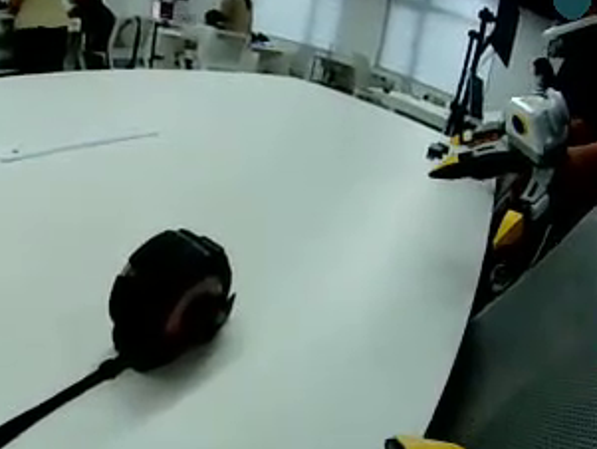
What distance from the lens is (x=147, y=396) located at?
0.798ft

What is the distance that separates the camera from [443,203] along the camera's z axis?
817mm

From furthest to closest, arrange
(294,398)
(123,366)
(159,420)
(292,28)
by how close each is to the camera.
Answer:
(292,28) → (294,398) → (123,366) → (159,420)

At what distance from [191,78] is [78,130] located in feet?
2.354

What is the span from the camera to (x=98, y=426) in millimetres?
209

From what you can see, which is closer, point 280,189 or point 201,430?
point 201,430

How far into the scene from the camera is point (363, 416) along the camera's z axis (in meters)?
0.289

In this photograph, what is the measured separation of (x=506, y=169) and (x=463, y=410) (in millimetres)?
303

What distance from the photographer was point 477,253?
64.3 centimetres

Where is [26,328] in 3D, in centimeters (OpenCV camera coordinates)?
(-19.0, 7.6, 24.8)

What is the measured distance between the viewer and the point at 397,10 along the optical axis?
17.802 feet

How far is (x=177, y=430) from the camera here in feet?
0.752

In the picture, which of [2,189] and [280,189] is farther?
[280,189]

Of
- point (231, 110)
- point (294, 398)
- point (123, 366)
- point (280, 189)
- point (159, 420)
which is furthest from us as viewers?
point (231, 110)

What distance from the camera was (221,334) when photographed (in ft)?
1.039

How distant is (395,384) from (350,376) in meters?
0.043

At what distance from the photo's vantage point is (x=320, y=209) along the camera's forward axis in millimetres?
593

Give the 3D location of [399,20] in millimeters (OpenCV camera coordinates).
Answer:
(1640, -2826, 5463)

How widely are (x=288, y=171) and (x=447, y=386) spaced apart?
0.427 meters

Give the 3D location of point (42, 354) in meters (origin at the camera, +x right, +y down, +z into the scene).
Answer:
(-0.168, 0.090, 0.236)

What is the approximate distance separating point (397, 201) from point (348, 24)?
585.4 centimetres

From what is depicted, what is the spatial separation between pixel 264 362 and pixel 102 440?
0.136m
